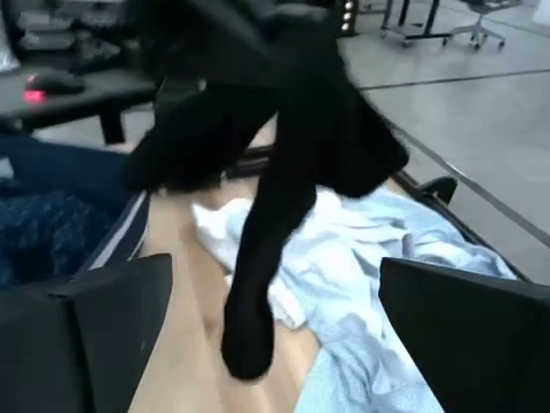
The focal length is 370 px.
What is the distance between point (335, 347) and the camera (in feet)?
1.355

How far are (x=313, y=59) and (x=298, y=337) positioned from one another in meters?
0.355

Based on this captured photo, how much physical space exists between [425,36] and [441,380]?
542.8 centimetres

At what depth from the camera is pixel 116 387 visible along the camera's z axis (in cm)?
7.9

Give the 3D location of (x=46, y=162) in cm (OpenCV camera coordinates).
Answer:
(-32.2, -6.2, 49.3)

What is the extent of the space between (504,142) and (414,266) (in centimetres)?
318.7

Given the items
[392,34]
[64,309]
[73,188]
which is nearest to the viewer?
[64,309]

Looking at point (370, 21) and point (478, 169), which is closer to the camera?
point (478, 169)

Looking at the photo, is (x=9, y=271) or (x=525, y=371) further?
(x=9, y=271)

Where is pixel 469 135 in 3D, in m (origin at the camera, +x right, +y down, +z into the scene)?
(1.431, -0.523, 2.887)

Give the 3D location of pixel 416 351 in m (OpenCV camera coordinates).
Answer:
(0.035, 0.036, 0.095)

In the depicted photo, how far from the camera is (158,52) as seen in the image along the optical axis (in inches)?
6.96

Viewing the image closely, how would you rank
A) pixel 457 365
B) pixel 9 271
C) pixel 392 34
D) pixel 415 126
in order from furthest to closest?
1. pixel 392 34
2. pixel 415 126
3. pixel 9 271
4. pixel 457 365

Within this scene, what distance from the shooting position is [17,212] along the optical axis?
1.324 ft

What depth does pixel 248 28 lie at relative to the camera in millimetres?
147

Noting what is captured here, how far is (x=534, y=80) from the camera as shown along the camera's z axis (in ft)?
12.744

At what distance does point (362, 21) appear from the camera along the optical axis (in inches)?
206.86

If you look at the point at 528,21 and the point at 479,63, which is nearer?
the point at 479,63

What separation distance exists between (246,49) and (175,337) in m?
0.358

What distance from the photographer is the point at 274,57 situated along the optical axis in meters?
0.142

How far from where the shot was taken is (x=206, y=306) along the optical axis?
1.485 ft

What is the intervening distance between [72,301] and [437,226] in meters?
0.567

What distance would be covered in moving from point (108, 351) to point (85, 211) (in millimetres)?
396
